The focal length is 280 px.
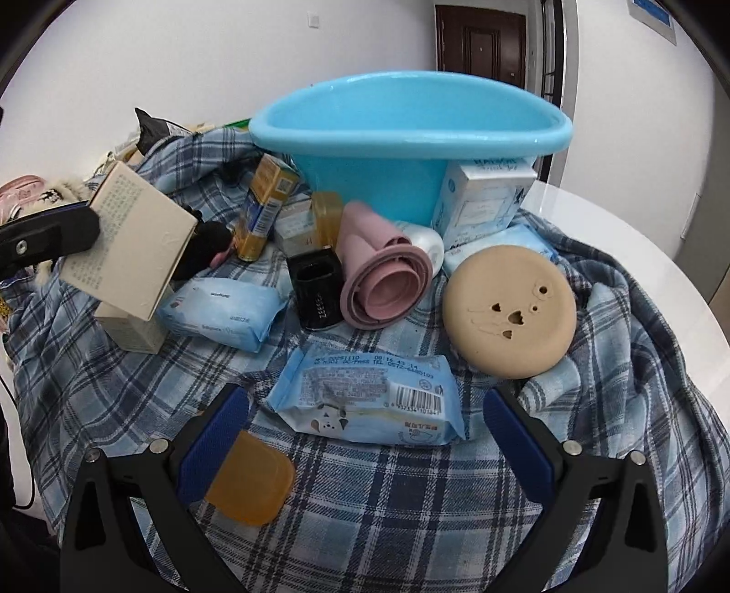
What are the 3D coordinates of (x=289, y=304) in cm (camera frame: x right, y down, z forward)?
(-4.7, -0.1, 17.2)

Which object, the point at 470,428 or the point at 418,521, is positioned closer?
the point at 418,521

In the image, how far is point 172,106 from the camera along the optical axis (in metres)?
0.53

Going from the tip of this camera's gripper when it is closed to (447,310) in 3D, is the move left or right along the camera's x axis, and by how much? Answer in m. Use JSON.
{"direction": "right", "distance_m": 0.046}

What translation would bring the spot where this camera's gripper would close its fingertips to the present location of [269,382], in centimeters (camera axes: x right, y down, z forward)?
(-5.0, 0.3, 0.7)

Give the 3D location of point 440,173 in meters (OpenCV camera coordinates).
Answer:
(0.048, -0.082, 0.154)

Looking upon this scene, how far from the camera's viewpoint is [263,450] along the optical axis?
0.11 meters

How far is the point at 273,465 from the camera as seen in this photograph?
0.343ft

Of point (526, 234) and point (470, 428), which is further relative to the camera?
point (526, 234)

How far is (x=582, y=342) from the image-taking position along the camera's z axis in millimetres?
120

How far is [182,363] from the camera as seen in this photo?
0.16 metres

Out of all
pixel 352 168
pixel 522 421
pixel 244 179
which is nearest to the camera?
pixel 522 421

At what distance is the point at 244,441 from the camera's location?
112mm

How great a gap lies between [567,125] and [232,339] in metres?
0.29

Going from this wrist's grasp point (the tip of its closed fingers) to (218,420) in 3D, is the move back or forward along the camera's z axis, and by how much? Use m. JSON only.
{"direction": "back", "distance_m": 0.047}

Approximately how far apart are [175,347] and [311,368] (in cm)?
12.3

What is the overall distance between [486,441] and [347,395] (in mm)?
76

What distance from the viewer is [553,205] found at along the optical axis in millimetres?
319

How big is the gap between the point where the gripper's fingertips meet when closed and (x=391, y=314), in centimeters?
4.9

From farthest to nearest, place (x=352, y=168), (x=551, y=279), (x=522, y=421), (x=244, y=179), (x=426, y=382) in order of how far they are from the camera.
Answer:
1. (x=244, y=179)
2. (x=352, y=168)
3. (x=551, y=279)
4. (x=426, y=382)
5. (x=522, y=421)

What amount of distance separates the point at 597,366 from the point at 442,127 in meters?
0.35

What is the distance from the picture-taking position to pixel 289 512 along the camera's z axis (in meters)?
0.10

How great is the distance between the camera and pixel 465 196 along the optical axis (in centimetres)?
14.4

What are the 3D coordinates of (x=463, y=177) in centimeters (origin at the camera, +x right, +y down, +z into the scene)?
(5.4, -7.0, 13.4)

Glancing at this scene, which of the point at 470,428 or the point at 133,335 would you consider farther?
the point at 133,335

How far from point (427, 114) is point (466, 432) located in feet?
1.26

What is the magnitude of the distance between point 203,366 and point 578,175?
5.453ft
